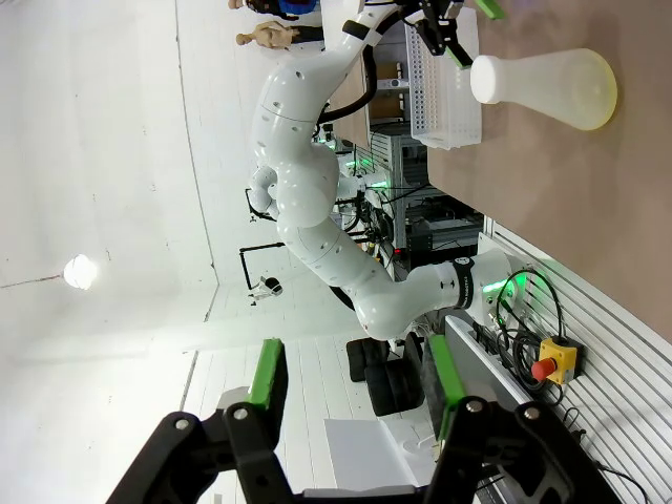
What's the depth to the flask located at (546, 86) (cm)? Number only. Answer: 32.3
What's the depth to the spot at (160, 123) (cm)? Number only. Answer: 352.5
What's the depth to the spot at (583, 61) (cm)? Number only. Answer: 33.4
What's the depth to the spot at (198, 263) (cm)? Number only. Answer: 419.6
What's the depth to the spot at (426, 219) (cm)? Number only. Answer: 235.8
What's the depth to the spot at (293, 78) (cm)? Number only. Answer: 52.6
